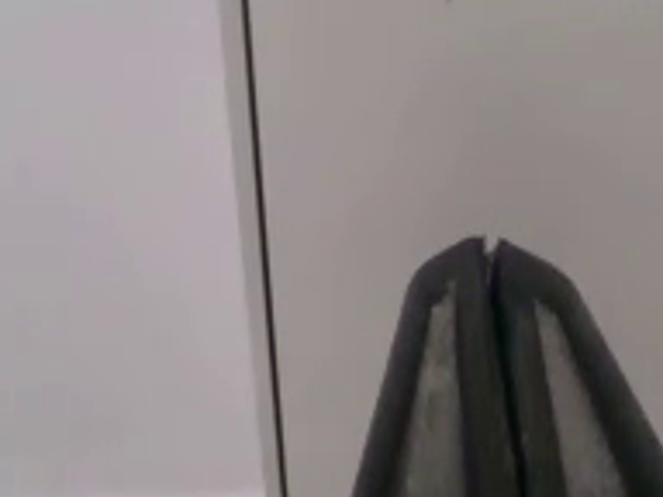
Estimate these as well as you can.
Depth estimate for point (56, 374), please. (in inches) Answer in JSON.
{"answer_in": 40}
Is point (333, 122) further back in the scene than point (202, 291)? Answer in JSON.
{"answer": false}
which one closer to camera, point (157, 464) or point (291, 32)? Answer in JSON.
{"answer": "point (291, 32)"}
